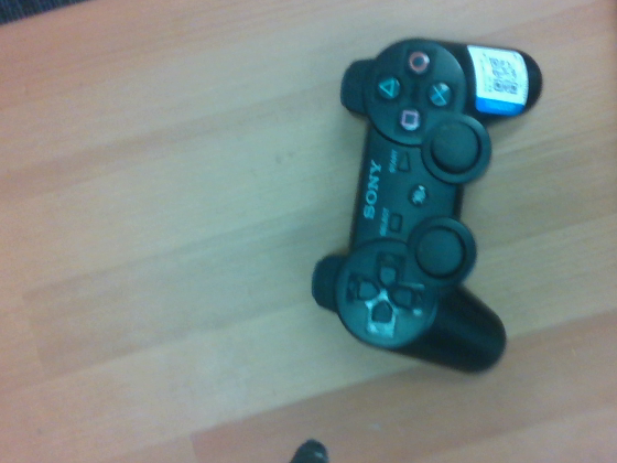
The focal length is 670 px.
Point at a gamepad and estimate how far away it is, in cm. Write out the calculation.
Location: (423, 250)
Endpoints: (403, 353), (446, 43)
Span in pixels = sqrt((446 - 403)**2 + (353 - 43)**2) = 313 px
Physical span ~ 13.6 cm
Distance = focal length * physical span / span in pixels = 670 * 13.6 / 313 = 29.1 cm
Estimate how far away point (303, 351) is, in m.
0.329
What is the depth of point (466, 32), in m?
0.333
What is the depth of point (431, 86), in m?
0.288
